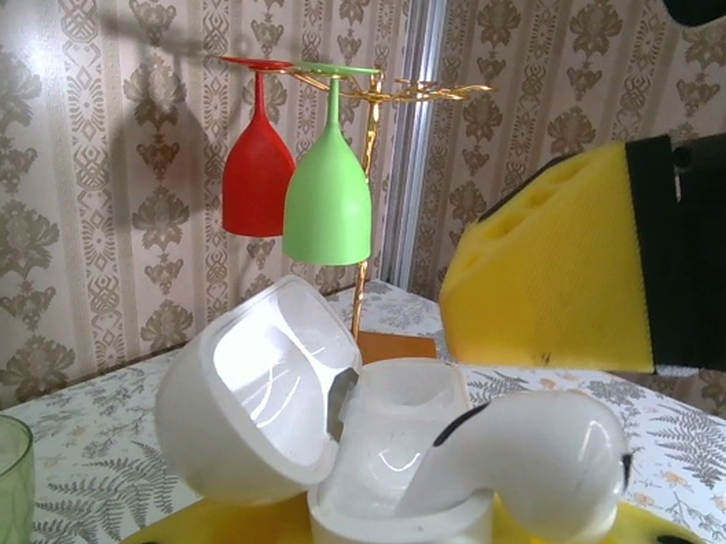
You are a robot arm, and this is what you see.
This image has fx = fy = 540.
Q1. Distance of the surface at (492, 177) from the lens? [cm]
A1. 82.0

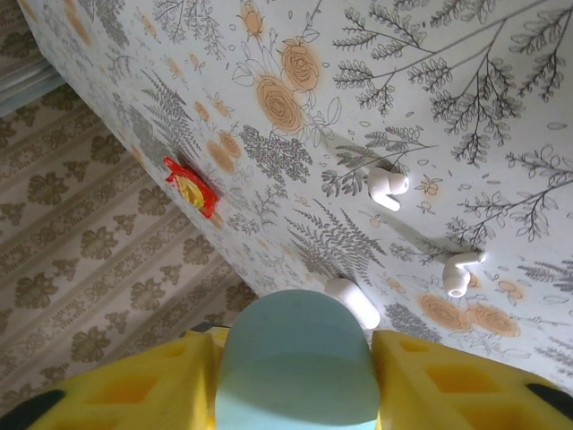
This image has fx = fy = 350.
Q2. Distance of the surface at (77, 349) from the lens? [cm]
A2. 65.9

